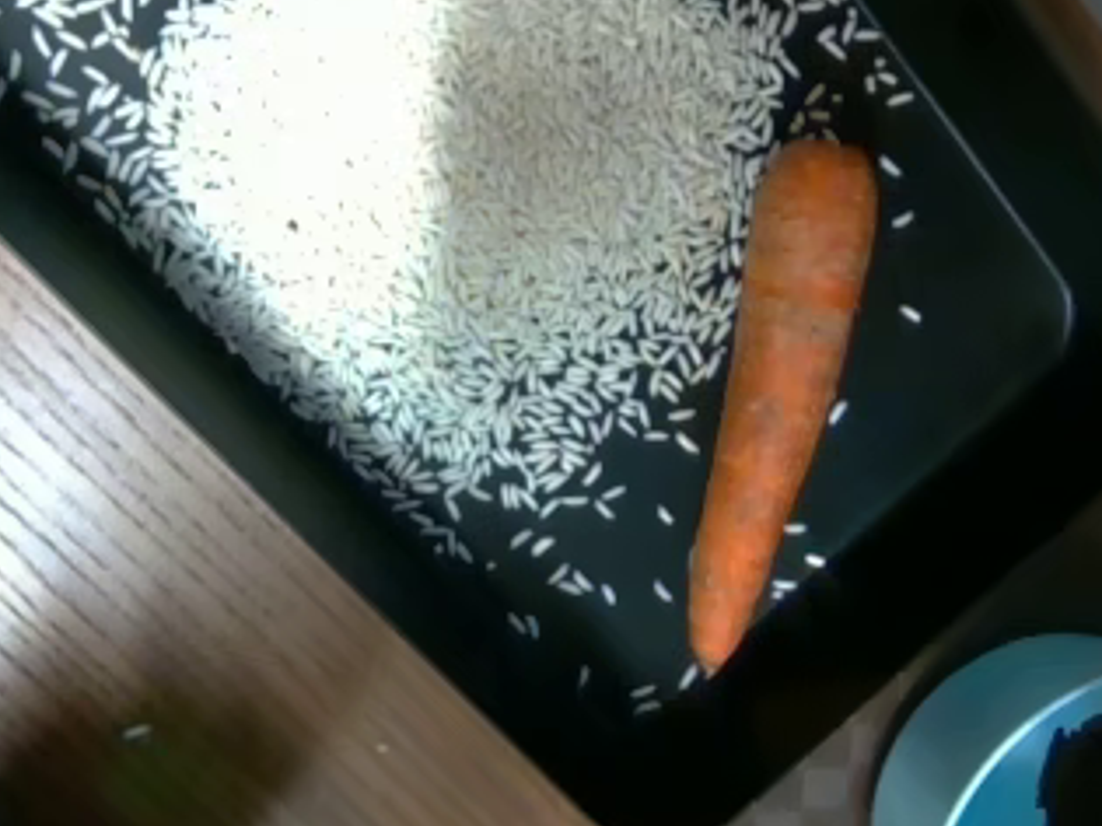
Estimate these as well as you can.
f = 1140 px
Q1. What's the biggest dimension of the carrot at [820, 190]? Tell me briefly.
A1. around 12.1 cm

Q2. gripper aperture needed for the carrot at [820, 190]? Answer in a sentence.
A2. I'd put it at 2.2 cm.

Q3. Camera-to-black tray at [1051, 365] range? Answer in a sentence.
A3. That's 29.5 cm.

